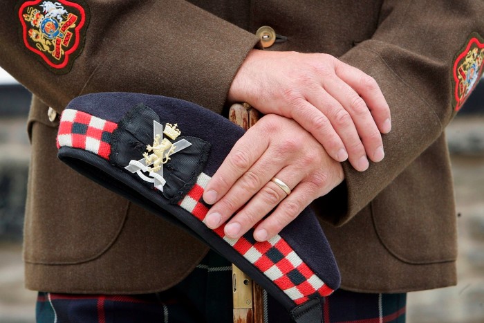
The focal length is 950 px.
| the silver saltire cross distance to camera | 34.5 in |
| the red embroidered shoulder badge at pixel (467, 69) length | 3.5 in |
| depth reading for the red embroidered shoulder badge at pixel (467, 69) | 41.9 in |
